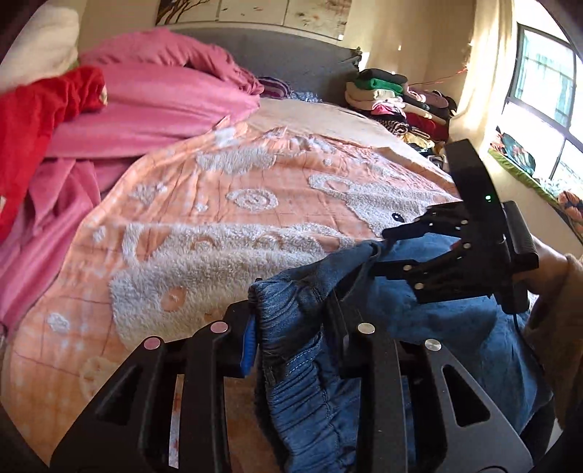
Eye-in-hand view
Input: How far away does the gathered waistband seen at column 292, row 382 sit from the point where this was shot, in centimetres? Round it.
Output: Roughly 9 cm.
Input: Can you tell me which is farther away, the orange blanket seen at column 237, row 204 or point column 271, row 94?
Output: Point column 271, row 94, it's more distant.
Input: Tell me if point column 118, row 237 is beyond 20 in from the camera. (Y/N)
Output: N
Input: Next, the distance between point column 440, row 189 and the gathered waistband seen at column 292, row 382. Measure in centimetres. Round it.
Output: Around 67 cm, point to point.
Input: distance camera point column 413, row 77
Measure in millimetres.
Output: It's 1817 mm away.
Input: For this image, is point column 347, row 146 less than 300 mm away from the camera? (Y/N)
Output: N
